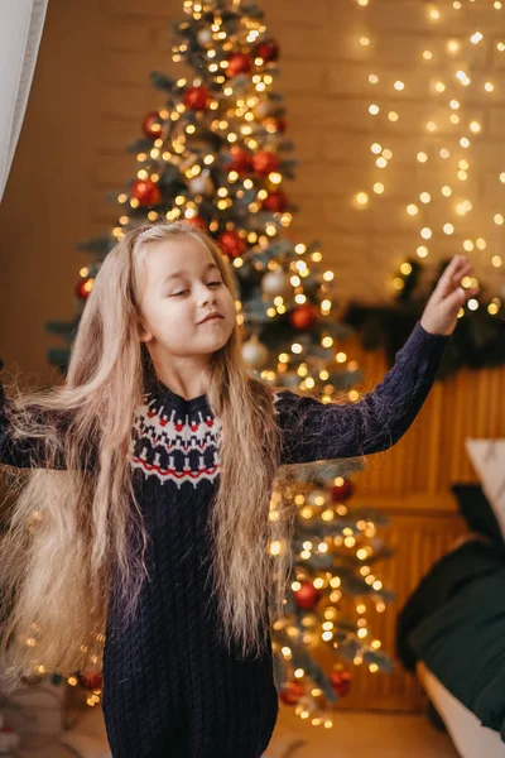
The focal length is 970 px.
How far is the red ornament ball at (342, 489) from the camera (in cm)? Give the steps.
Edge pixels: (343, 479), (343, 503)
Real size ≈ 6.4 cm
Size in the image = 503 − 479 = 24 px
Distance from the camera = focal length × real size / size in the image = 970 × 6.4 / 24 = 258.7 cm
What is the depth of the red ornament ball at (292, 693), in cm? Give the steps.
Edge pixels: (300, 682), (284, 704)
Real size ≈ 7.0 cm
Size in the image = √((300 − 284)² + (704 − 682)²) = 27 px
Distance from the camera = focal length × real size / size in the image = 970 × 7.0 / 27 = 251.5 cm
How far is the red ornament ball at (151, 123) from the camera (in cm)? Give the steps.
Edge pixels: (153, 111), (153, 139)
Real size ≈ 7.2 cm
Size in the image = 139 − 111 = 28 px
Distance from the camera = focal length × real size / size in the image = 970 × 7.2 / 28 = 249.4 cm
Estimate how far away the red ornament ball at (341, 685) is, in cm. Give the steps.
Edge pixels: (340, 668), (340, 697)
Real size ≈ 8.1 cm
Size in the image = 697 − 668 = 29 px
Distance from the camera = focal length × real size / size in the image = 970 × 8.1 / 29 = 270.9 cm
